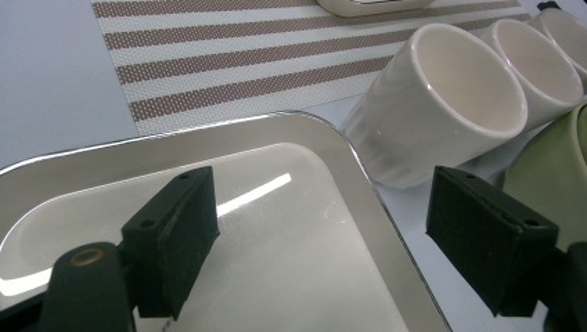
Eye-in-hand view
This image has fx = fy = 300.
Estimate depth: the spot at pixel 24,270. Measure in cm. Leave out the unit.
10.4
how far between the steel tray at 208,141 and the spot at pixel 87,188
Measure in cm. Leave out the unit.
5.1
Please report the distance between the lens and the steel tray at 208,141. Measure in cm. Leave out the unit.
13.3
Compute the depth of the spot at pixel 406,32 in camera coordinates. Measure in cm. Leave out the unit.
25.5
